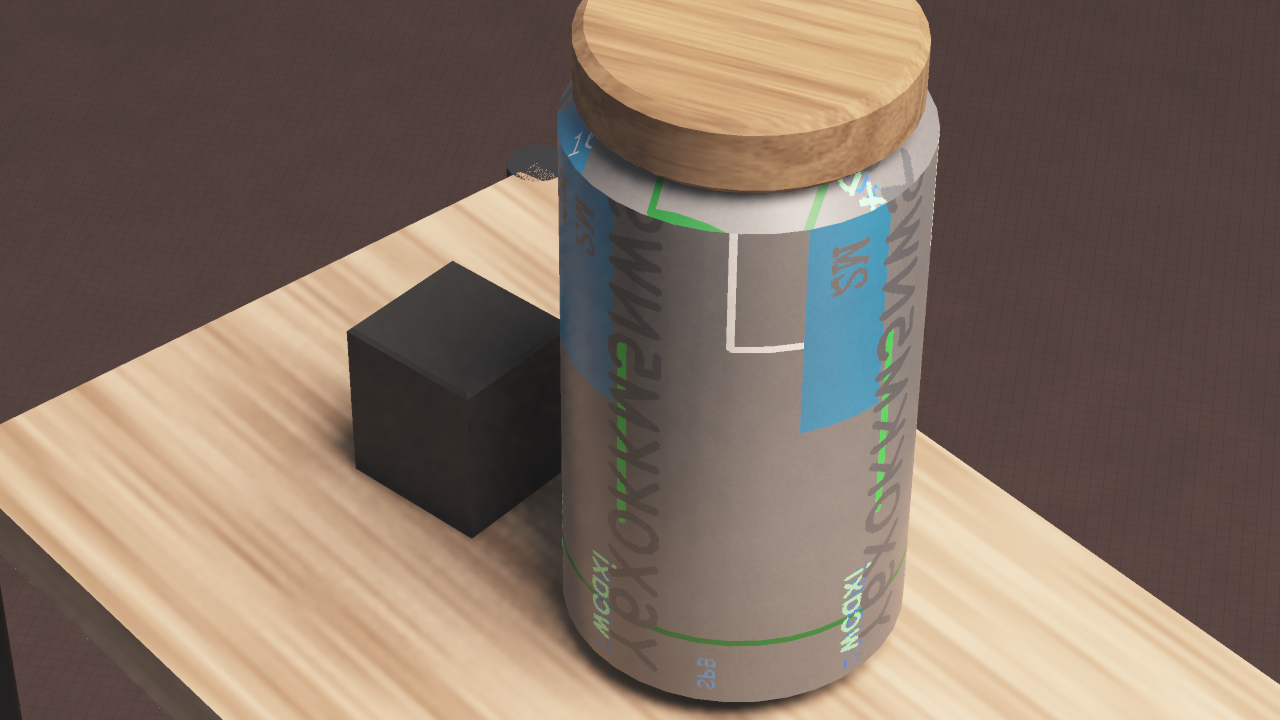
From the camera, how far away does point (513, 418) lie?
2.092ft

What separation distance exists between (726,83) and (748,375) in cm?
5.3

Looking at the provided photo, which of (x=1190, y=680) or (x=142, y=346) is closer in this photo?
(x=1190, y=680)

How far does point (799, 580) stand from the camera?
0.585 meters

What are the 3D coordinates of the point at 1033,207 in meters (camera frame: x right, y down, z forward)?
(0.329, -0.128, 2.694)

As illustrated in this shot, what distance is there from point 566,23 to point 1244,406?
75.6 centimetres

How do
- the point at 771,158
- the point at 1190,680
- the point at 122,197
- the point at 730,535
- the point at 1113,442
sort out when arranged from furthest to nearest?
the point at 122,197 → the point at 1113,442 → the point at 1190,680 → the point at 730,535 → the point at 771,158

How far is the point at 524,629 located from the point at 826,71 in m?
0.145

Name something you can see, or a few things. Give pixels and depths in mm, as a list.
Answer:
- jar (742, 333): 547 mm

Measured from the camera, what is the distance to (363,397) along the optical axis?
646mm

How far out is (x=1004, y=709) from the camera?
610 millimetres

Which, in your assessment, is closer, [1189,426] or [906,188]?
[906,188]

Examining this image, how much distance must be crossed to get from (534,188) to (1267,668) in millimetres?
1622

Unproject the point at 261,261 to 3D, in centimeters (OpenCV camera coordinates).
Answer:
(-30.9, -8.0, 263.1)

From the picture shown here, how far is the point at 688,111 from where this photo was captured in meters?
0.526

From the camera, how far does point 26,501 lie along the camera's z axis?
2.146 ft

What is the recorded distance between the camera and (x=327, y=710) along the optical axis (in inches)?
23.96

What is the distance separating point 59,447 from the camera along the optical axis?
66.7cm
